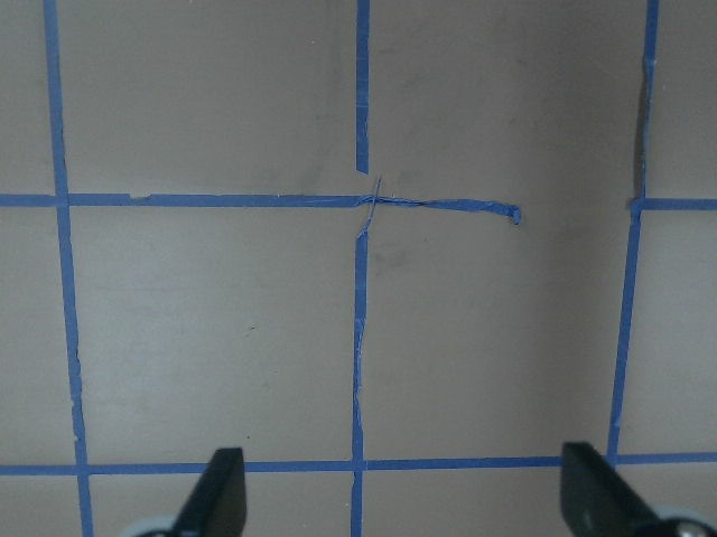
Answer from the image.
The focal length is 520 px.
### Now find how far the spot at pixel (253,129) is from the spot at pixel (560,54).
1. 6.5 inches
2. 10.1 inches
2

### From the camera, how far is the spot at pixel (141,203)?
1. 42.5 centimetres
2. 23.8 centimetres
1

